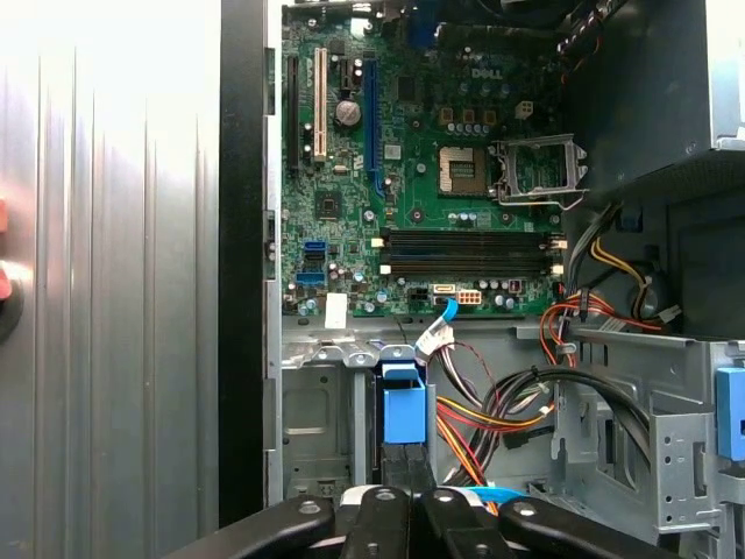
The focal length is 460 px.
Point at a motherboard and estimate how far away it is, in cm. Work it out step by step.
Pixel: (414, 175)
Endpoints: (427, 313), (429, 45)
Span in pixels = √((429 − 427)² + (313 − 45)²) = 268 px
True span ≈ 22.3 cm
Distance = focal length × true span ÷ span in pixels = 460 × 22.3 ÷ 268 = 38.3 cm
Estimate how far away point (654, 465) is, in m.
0.239
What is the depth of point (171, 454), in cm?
36.2
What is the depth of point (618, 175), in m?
0.332
